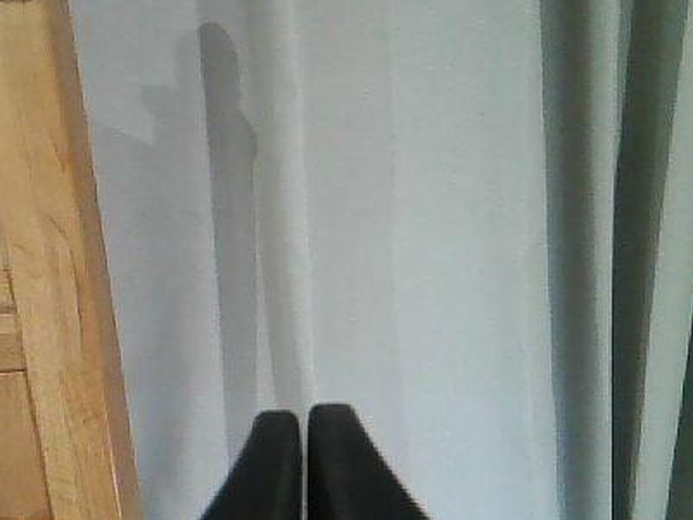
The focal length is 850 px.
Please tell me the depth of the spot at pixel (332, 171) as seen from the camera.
roughly 76.3 cm
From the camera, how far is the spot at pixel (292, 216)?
roughly 73.3 cm
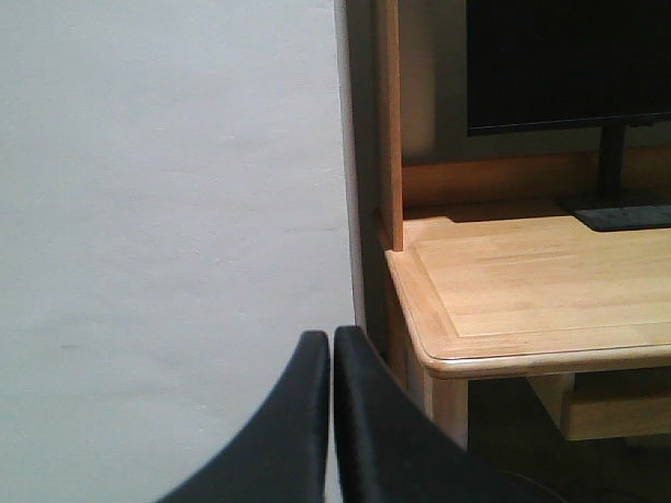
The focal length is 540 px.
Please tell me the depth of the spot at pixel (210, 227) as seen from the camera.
roughly 81.2 cm
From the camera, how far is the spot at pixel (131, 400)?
roughly 92.1 cm
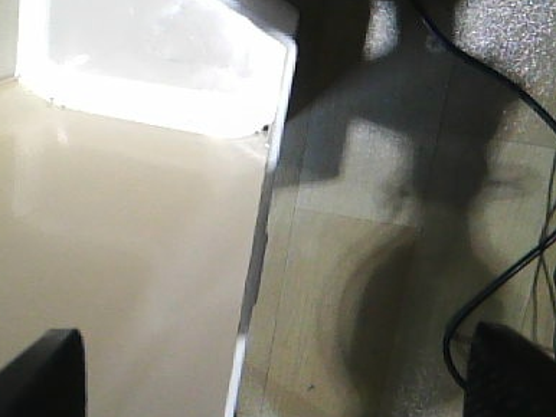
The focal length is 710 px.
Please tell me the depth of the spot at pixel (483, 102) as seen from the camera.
roughly 72.3 cm
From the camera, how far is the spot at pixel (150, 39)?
roughly 70.9 cm
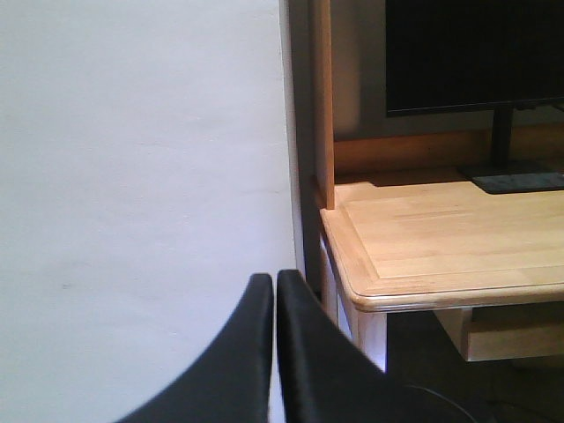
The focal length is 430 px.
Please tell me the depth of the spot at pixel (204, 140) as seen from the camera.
roughly 78.6 cm
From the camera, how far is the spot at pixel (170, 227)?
roughly 84.3 cm
